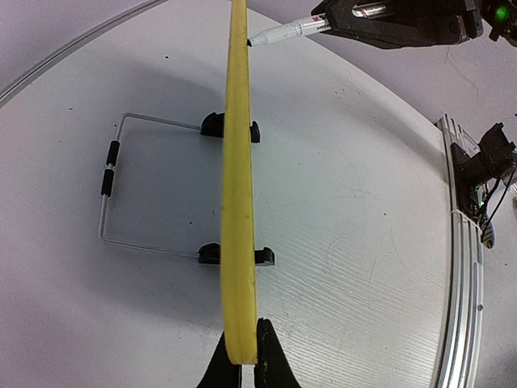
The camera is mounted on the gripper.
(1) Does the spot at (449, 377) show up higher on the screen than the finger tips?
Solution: No.
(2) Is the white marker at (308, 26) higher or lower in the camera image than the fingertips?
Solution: In the camera image, the white marker at (308, 26) appears higher than the fingertips.
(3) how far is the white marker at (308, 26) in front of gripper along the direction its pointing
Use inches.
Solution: The white marker at (308, 26): 3.6 in.
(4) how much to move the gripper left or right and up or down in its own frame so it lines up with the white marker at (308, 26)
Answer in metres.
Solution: Go 0.030 m to the right and 0.111 m up.
